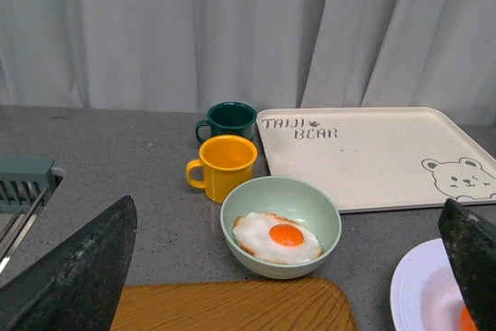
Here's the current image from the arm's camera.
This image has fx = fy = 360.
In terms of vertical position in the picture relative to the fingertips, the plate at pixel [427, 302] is further down.
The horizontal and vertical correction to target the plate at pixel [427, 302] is 6.6 inches to the right and 10.1 inches down.
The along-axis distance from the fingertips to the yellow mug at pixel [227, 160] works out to 13.9 inches.
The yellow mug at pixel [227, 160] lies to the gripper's left.
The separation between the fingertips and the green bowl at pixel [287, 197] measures 14.3 inches.
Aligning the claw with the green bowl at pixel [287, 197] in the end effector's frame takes 1.4 inches to the right and 8.7 inches down.
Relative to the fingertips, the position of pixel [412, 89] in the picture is higher.
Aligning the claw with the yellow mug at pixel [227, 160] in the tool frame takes 1.7 inches to the left and 8.3 inches down.
